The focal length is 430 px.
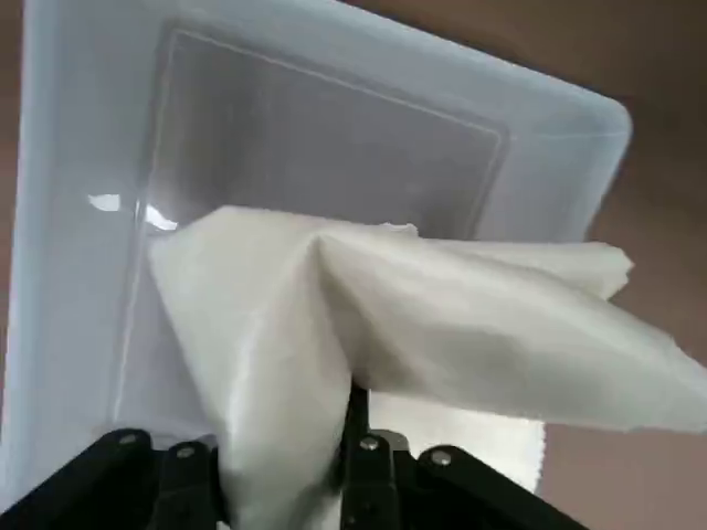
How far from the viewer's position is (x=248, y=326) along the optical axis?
125mm

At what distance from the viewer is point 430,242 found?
0.485ft

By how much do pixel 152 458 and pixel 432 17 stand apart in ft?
0.867

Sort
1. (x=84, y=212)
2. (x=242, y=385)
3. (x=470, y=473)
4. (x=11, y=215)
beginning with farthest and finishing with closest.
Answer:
(x=11, y=215), (x=84, y=212), (x=242, y=385), (x=470, y=473)

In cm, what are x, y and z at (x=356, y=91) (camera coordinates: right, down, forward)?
(0.1, -11.2, 26.5)

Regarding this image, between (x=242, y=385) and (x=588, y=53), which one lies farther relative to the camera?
(x=588, y=53)

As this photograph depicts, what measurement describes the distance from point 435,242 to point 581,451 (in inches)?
12.20

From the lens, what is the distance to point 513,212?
0.257 m

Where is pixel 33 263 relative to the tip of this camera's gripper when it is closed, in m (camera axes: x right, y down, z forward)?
(-0.133, -0.054, 0.030)

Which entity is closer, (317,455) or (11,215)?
(317,455)

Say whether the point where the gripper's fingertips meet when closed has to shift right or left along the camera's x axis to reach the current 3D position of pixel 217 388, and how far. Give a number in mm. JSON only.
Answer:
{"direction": "left", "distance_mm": 32}

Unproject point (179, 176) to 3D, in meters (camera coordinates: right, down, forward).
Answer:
(-0.113, -0.061, 0.275)

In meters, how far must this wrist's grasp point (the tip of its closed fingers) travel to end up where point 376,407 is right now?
0.018

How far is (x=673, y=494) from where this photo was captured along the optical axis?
37.6 cm

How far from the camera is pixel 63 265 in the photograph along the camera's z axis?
20.9 centimetres

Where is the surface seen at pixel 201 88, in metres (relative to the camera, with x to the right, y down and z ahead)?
(-0.094, -0.111, 0.260)

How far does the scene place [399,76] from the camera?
0.252m

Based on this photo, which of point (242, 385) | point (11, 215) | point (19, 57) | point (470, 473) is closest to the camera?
point (470, 473)

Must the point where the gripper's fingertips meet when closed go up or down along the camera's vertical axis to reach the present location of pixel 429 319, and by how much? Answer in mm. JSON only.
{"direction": "up", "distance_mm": 35}

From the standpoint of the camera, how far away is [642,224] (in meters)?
0.299

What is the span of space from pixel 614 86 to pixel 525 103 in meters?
0.106

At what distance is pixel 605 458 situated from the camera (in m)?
0.361

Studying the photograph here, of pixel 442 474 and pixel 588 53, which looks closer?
pixel 442 474

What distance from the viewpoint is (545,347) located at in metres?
0.137

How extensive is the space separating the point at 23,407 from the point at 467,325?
0.214m

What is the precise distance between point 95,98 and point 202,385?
0.159 meters

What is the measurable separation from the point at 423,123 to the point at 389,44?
9.0 centimetres
